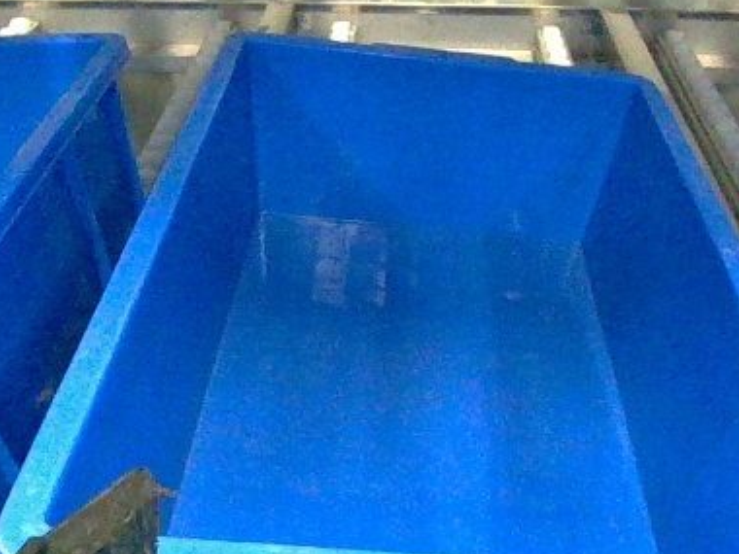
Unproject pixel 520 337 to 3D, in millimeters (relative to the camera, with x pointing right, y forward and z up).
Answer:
(124, 633, -50)

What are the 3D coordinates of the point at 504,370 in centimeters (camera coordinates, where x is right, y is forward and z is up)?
(10.6, 60.2, -7.3)

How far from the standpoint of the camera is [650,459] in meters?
0.512

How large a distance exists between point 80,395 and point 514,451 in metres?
0.313

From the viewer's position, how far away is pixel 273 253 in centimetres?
70.3

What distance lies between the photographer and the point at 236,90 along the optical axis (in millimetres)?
619

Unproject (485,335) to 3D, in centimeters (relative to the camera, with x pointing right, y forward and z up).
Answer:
(9.5, 63.4, -4.8)

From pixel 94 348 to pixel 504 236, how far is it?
18.47 inches

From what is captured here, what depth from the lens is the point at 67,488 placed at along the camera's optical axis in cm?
30.4

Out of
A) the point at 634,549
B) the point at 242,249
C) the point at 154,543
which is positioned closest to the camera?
the point at 154,543

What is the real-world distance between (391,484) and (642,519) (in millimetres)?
166

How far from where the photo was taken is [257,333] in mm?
618

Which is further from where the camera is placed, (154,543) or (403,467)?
(403,467)

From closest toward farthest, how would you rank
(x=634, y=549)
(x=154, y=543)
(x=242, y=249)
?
(x=154, y=543), (x=634, y=549), (x=242, y=249)

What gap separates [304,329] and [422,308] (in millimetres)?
103

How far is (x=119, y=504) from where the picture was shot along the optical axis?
90mm

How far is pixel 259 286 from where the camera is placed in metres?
0.664

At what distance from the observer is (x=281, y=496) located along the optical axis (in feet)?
1.629

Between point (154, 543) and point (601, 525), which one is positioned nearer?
point (154, 543)

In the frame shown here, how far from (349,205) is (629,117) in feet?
0.852

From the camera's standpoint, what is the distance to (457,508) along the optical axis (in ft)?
1.628

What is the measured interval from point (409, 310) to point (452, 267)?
7.3 centimetres
